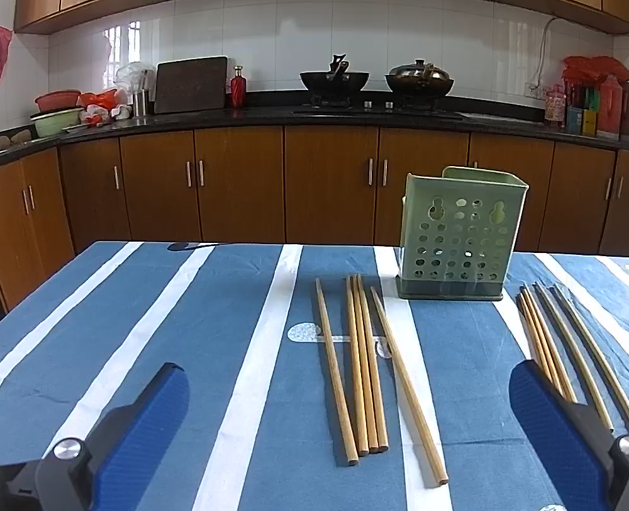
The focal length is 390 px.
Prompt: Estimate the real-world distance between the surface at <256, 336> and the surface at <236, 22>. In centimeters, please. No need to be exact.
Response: 204

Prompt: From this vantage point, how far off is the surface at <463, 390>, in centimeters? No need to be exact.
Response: 29

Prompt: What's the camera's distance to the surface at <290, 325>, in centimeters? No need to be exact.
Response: 39

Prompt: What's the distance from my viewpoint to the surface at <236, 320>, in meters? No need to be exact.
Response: 0.40

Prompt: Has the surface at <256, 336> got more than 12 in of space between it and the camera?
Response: Yes

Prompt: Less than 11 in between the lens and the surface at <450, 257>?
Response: No

